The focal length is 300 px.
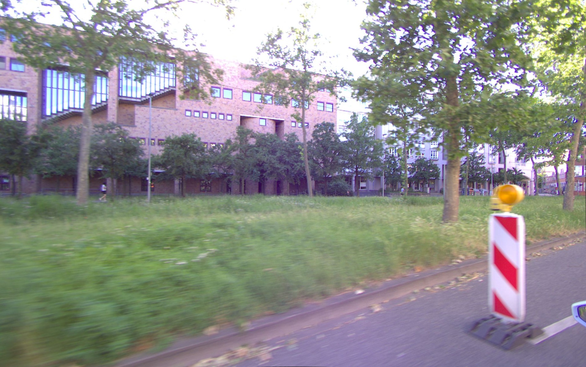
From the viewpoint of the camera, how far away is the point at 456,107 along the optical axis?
6309 millimetres

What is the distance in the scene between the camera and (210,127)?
4534cm

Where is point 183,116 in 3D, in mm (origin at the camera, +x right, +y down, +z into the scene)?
(-16246, -9618, 43835)

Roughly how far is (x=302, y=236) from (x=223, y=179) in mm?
45924

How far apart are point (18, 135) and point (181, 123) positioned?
79.8 feet

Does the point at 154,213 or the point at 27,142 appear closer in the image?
the point at 154,213

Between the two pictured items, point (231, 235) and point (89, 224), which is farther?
point (89, 224)

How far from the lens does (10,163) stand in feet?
67.6

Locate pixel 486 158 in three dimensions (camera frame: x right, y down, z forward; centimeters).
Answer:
(4479, -600, 7039)

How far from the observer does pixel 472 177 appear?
63560 mm

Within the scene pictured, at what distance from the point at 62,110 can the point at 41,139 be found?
2297cm

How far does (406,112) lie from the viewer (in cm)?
784

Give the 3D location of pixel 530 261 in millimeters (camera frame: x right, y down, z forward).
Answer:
(4769, 1470, 6097)

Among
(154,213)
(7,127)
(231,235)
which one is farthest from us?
(7,127)

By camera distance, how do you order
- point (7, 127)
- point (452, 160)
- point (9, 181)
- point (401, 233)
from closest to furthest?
point (401, 233), point (452, 160), point (7, 127), point (9, 181)

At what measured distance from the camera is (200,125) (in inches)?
1761

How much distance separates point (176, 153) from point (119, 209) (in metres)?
13.4

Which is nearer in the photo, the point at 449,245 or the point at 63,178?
the point at 449,245

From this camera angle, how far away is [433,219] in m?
8.11

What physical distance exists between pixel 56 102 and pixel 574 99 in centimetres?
5092

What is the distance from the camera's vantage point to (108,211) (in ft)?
39.8

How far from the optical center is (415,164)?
56.9m

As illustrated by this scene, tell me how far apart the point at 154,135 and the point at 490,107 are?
4337 centimetres
